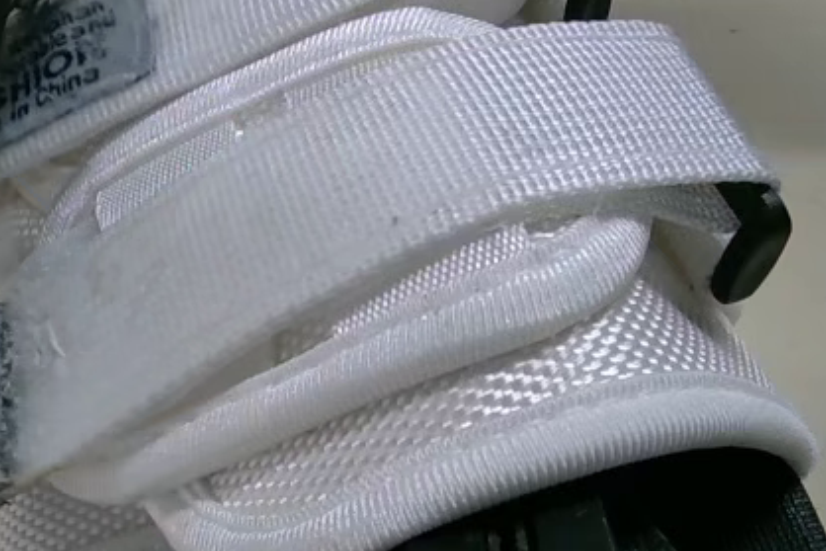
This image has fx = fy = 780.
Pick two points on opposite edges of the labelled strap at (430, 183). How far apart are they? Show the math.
True size ≈ 7.4 cm
Edge pixels: (2, 359), (697, 75)
Size in pixels = √((697 − 2)² + (359 − 75)²) = 751 px
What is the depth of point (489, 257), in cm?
6.4
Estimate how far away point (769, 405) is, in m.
0.068
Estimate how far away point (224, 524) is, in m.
0.065
